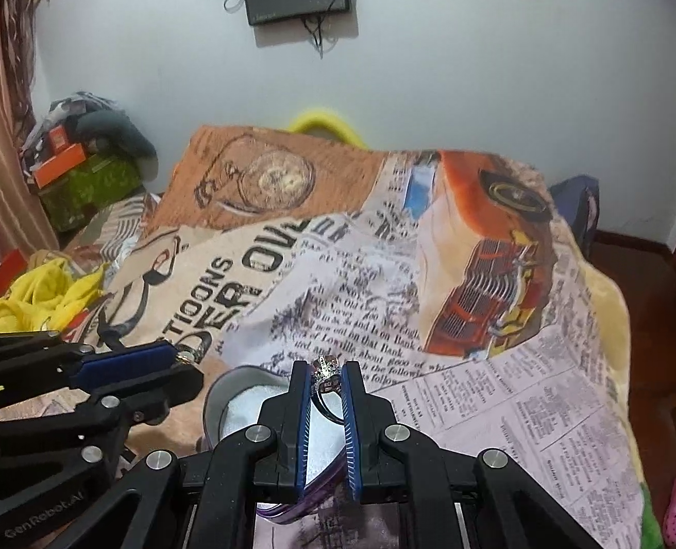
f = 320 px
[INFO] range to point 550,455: 15cm
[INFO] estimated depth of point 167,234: 47cm
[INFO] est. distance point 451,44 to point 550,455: 129cm
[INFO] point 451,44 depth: 92cm
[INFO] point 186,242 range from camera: 43cm
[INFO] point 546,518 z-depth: 4cm
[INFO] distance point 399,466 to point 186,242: 44cm
